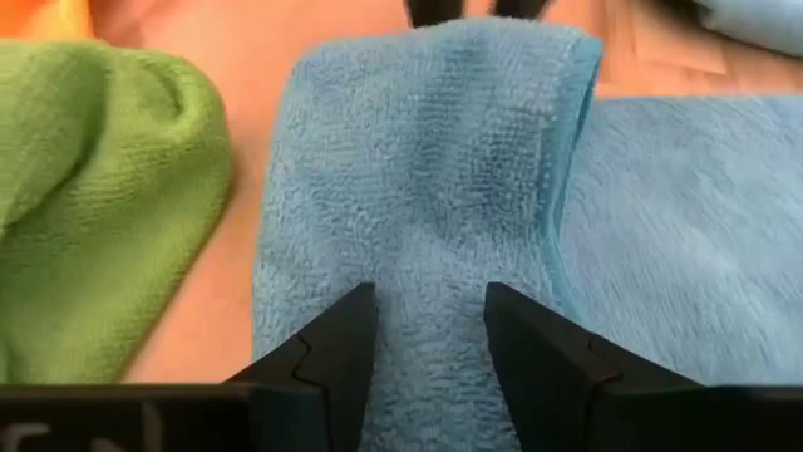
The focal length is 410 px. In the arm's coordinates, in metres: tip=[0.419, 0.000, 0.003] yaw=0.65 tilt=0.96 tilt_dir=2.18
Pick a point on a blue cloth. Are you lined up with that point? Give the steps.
Blue cloth: pixel (414, 226)
Going straight down, the gripper lands at: (438, 297)
Gap right in the image ≈ -0.007 m
Gap up in the image ≈ 0.018 m
Image right, in the arm's axes = (cos(yaw), sin(yaw)) = (cos(0.65), sin(0.65)) = (0.796, 0.605)
Image up, in the arm's axes = (-sin(yaw), cos(yaw)) = (-0.605, 0.796)
Move = gap right × image right + gap up × image up = -0.007 × (0.796, 0.605) + 0.018 × (-0.605, 0.796) = (-0.016, 0.010) m
Target = tip + move = (0.419, 0.000) + (-0.016, 0.010) = (0.403, 0.010) m
Length of the move = √((-0.016)² + 0.010²) = 0.019 m
Lined up (within 0.02 m)? 0.019 < 0.02, so yes
